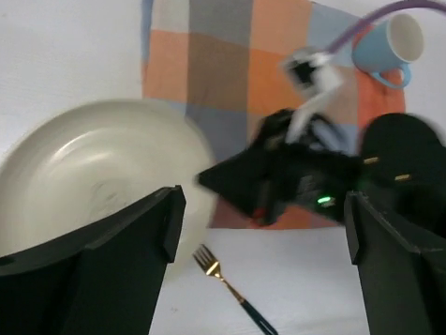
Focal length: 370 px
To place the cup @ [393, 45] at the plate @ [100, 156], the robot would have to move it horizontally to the left in the image.
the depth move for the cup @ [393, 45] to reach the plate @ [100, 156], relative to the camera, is closer
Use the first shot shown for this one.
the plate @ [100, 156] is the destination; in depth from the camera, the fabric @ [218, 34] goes closer
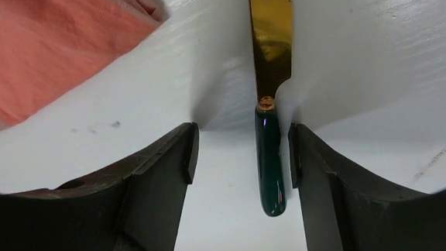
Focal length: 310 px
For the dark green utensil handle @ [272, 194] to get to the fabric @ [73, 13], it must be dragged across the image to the left.
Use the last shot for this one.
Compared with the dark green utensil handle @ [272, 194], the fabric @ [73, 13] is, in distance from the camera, closer.
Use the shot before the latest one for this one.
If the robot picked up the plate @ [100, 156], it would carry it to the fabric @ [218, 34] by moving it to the right in the frame.
